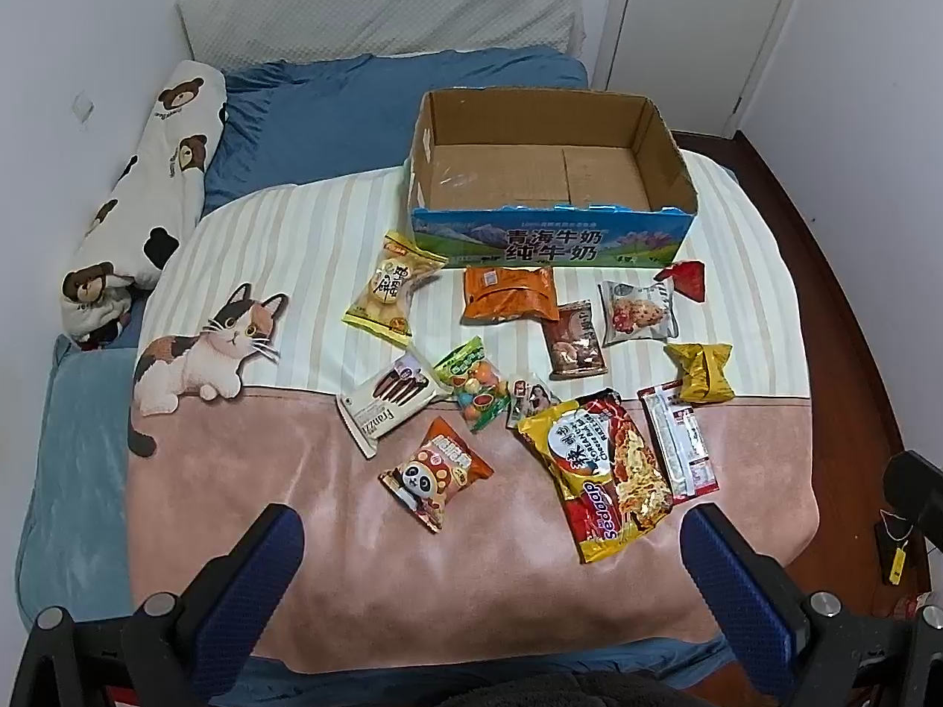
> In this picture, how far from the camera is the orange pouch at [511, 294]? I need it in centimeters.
49.5 centimeters
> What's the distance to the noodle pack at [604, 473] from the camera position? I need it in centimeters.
41.3 centimeters
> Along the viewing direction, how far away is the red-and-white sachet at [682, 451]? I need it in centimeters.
43.6 centimeters
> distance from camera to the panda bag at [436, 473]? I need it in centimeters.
41.0 centimeters
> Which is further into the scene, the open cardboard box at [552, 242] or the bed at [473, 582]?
the open cardboard box
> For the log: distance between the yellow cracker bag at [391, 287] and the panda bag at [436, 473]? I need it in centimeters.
20.6 centimeters
